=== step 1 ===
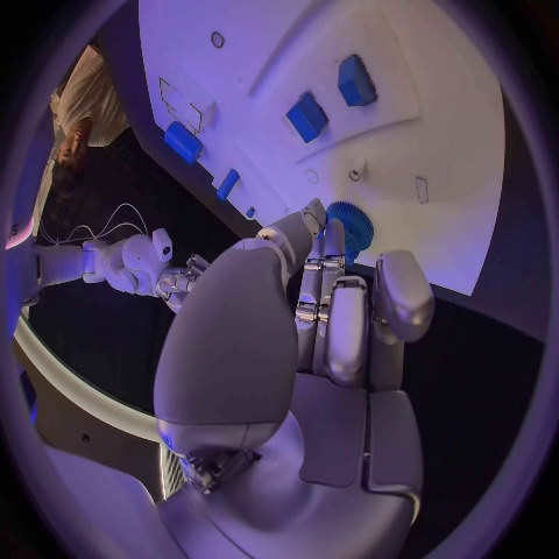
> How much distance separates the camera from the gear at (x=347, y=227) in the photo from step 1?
~153 millimeters.
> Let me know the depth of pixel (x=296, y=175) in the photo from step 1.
~160 millimeters.
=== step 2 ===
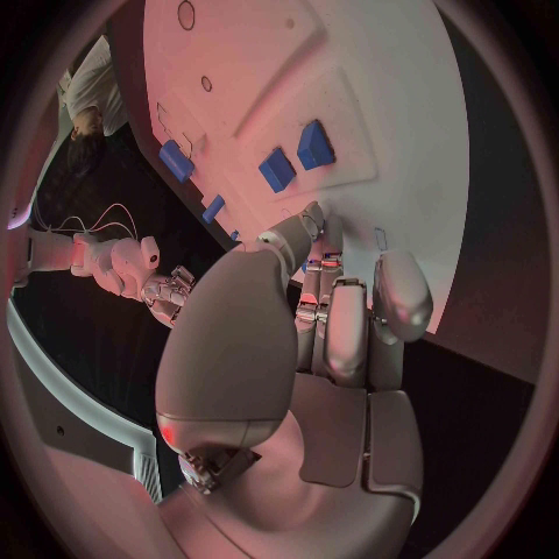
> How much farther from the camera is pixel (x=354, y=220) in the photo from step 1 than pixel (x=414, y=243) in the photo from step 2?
53 millimeters.
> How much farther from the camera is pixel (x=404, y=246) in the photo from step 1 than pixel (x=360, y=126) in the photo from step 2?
77 millimeters.
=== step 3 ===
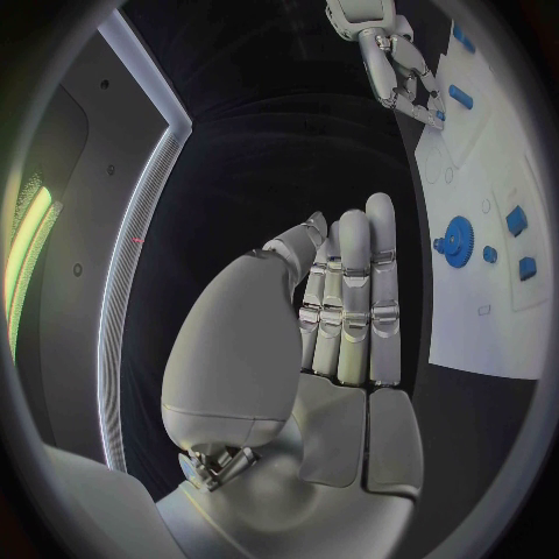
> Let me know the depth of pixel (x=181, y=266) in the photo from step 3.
~870 millimeters.
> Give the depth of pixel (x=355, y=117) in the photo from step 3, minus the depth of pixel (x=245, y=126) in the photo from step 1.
473 millimeters.
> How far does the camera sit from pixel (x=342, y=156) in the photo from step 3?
~608 millimeters.
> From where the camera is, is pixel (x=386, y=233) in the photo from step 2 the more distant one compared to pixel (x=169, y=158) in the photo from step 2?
No.
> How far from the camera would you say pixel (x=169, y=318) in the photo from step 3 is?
~830 millimeters.
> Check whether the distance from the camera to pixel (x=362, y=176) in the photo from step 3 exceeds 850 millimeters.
No.
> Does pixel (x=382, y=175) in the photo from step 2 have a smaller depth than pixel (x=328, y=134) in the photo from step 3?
Yes.
